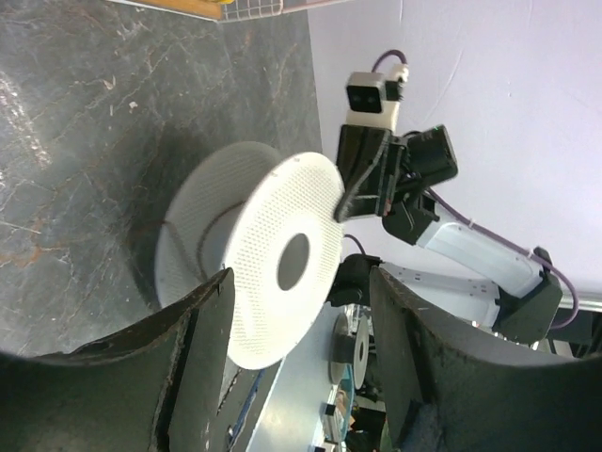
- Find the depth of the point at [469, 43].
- 0.66 metres
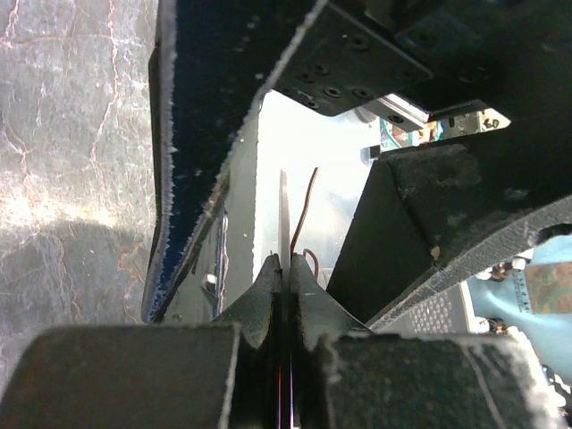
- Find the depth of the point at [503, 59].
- 0.07 metres
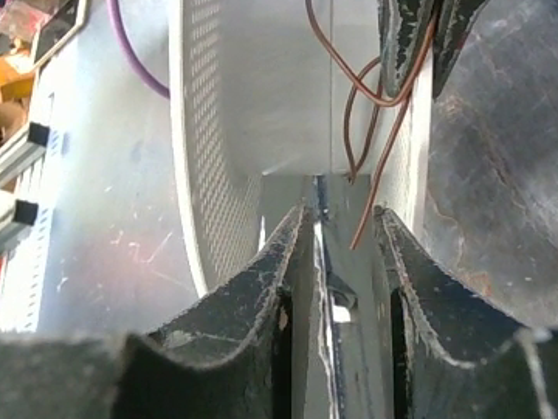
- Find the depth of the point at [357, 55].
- 0.21 metres
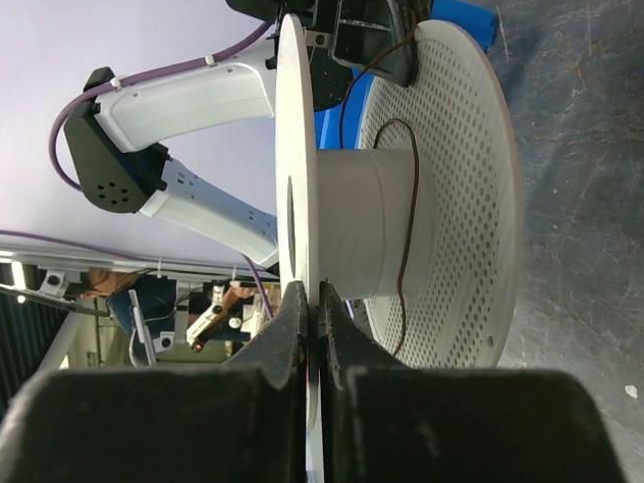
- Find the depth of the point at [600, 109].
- 0.26 metres
